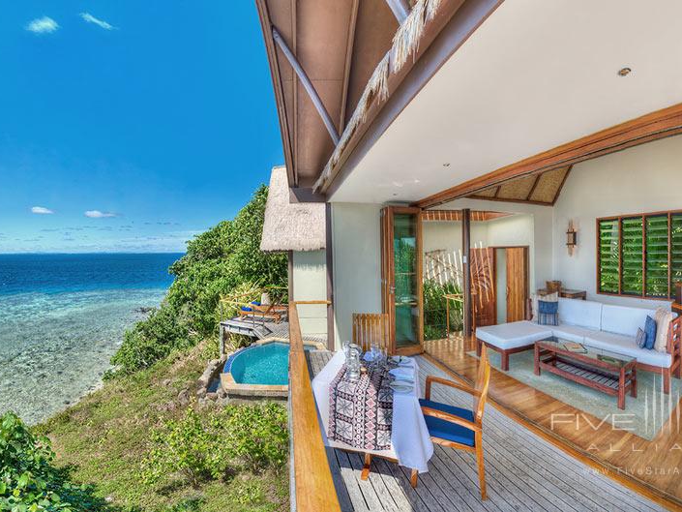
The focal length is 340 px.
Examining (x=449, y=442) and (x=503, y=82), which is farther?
(x=449, y=442)

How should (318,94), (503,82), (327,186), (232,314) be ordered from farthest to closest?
1. (232,314)
2. (327,186)
3. (318,94)
4. (503,82)

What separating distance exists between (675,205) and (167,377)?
12980mm

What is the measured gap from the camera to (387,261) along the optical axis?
5548 mm

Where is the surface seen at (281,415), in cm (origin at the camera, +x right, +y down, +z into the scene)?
(-90, 239, 501)

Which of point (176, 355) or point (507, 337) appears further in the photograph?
point (176, 355)

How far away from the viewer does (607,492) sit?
2550 millimetres

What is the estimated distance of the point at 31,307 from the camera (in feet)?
98.4

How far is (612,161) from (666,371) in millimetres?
4134

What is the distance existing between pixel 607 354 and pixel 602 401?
2.52ft

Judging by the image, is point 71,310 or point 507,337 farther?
point 71,310

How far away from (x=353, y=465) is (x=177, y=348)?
1229 cm

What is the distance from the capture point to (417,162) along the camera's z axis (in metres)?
3.32

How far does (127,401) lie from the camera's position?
945cm

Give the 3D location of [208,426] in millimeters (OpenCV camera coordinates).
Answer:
(-2377, 3028, 5917)

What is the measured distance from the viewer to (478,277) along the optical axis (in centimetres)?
784

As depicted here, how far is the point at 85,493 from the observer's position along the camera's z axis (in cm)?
386

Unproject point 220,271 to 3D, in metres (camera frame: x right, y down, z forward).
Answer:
(-5.35, 0.68, 14.61)

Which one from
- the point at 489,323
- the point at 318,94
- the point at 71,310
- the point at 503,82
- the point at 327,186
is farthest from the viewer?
the point at 71,310

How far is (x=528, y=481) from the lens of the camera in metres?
2.66

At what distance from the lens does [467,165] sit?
3.51m

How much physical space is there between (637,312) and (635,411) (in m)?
1.87

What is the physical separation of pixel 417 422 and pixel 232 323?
27.3 feet
